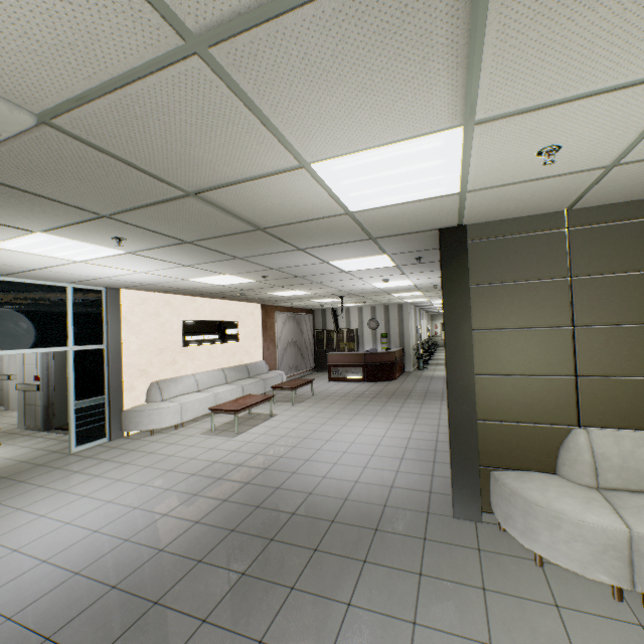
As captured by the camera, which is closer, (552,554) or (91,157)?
(91,157)

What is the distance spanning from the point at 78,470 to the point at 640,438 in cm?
754

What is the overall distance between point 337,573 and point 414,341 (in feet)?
49.2

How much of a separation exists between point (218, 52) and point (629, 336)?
4.01 meters

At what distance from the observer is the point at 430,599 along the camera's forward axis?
8.43ft

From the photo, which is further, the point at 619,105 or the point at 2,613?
the point at 2,613

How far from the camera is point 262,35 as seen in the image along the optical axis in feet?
3.96

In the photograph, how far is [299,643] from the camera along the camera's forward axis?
2.25 metres

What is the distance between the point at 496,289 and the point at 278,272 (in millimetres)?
3739

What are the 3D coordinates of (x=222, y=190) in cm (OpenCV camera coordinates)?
(-77, -102, 250)

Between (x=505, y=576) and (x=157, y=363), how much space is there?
25.8 ft

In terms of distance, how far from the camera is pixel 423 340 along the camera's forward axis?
71.8 ft

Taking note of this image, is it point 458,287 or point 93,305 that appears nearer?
point 458,287

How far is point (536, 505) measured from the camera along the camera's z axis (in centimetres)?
281

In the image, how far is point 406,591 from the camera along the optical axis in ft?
8.71

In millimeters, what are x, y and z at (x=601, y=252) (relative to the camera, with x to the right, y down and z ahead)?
(2754, -690, 3176)

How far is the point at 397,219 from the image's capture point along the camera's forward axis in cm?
335

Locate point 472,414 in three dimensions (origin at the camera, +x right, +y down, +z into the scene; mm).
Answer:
(1666, 1020, 3566)

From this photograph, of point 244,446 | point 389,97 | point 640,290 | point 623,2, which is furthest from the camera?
point 244,446

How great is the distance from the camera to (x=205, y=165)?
6.94 feet

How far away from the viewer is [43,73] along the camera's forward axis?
1.34 m

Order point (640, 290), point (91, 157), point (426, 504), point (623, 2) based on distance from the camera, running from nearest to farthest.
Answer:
1. point (623, 2)
2. point (91, 157)
3. point (640, 290)
4. point (426, 504)

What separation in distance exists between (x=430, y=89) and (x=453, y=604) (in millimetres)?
3485
